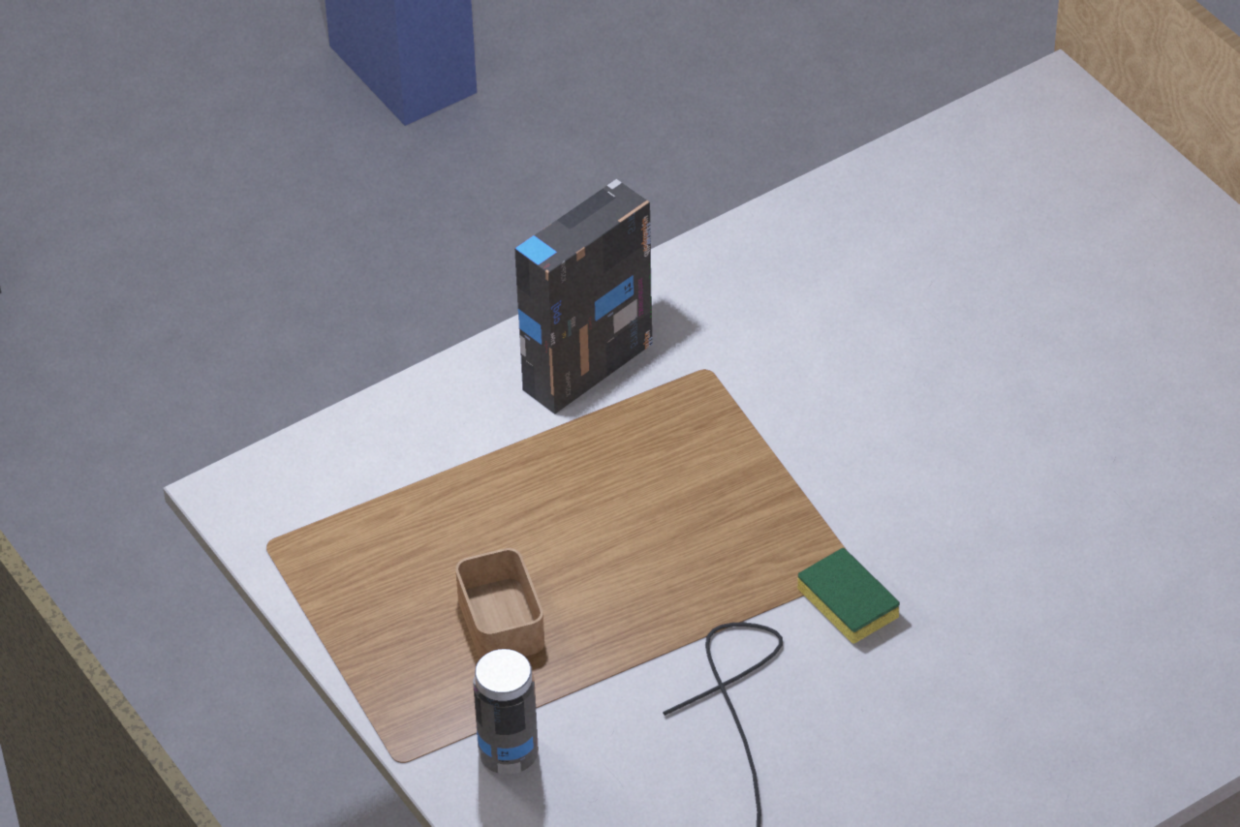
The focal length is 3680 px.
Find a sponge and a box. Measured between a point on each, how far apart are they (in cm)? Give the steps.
Sponge: pixel (848, 595), depth: about 406.8 cm
Box: pixel (584, 295), depth: about 420.7 cm
Offset in the image plane: about 44.5 cm
Depth offset = 420.7 - 406.8 = 13.9 cm
Distance = sqrt(offset in the image plane^2 + depth offset^2) = sqrt(44.5^2 + 13.9^2) = 46.6 cm
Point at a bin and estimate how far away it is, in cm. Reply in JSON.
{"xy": [500, 603], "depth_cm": 409.9}
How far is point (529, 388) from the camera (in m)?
4.311
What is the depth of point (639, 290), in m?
4.287
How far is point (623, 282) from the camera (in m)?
4.252
